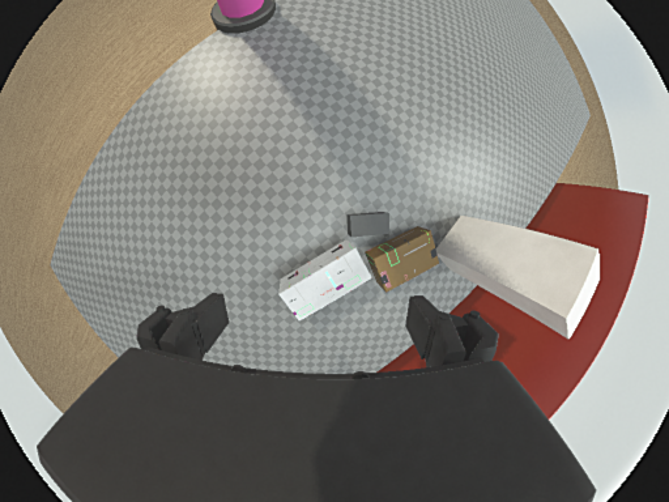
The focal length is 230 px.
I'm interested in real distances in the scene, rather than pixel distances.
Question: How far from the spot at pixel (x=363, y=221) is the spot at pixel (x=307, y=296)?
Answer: around 10.5 cm

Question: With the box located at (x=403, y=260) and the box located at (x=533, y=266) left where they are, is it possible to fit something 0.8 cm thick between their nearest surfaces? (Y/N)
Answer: Y

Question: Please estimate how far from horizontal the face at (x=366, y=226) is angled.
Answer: around 0°

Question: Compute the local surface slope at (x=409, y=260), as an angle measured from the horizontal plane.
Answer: around 0°

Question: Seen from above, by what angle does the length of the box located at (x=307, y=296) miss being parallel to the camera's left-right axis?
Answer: around 30°

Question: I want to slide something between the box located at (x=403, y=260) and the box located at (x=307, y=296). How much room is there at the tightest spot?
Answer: around 1.1 cm

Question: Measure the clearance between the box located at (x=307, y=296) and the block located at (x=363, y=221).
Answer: around 0.6 cm

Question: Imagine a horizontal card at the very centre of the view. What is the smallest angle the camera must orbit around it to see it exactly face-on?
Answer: around 17°

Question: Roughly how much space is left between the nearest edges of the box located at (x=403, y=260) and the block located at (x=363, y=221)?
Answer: around 1.4 cm

